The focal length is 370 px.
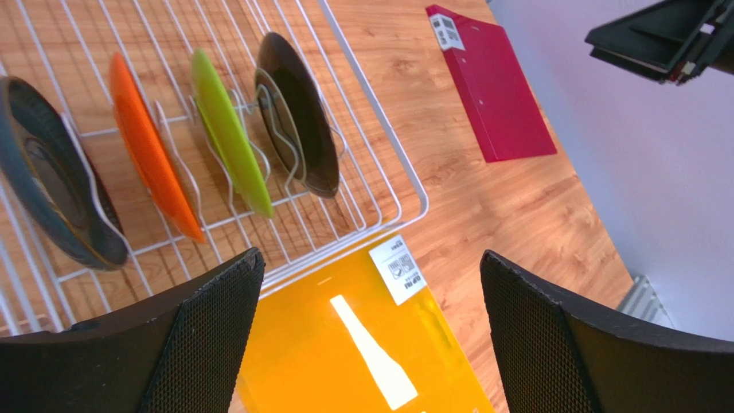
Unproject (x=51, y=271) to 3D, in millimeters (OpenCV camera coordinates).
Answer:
(-248, 47, 285)

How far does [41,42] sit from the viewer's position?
1.093 ft

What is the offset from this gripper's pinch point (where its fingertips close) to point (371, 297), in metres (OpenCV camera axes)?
(0.000, 0.080, 0.272)

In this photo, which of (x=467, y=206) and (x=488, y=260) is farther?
(x=467, y=206)

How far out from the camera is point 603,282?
714 mm

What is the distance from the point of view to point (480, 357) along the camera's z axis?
488 mm

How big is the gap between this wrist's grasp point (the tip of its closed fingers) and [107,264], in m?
0.200

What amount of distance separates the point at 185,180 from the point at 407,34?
0.452m

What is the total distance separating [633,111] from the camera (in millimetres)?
732

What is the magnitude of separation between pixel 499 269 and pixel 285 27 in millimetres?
480

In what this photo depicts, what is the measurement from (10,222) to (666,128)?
957mm

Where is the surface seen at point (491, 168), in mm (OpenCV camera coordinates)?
(203, -72, 635)

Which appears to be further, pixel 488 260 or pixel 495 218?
pixel 495 218

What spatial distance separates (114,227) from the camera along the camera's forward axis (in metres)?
0.260

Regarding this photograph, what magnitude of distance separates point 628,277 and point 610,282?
84 millimetres

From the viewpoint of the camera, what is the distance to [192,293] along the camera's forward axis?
95 millimetres

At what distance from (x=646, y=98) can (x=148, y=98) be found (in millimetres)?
835

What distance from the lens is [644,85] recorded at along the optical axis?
2.321 ft

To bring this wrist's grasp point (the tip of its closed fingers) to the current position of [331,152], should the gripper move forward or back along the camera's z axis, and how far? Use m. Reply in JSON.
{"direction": "forward", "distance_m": 0.146}

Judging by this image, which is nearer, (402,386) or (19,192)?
(19,192)

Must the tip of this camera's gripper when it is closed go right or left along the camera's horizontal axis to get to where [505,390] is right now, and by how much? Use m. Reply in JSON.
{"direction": "right", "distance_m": 0.044}

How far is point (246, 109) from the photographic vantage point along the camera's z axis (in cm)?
42.0

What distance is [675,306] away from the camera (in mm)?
783

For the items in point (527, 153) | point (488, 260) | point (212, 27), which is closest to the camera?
point (488, 260)

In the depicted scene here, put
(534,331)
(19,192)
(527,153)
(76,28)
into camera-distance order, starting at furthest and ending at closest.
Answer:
(527,153)
(76,28)
(19,192)
(534,331)

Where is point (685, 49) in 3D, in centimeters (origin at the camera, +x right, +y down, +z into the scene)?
(27.1, -13.9, 31.8)

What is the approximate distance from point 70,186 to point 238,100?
0.214 m
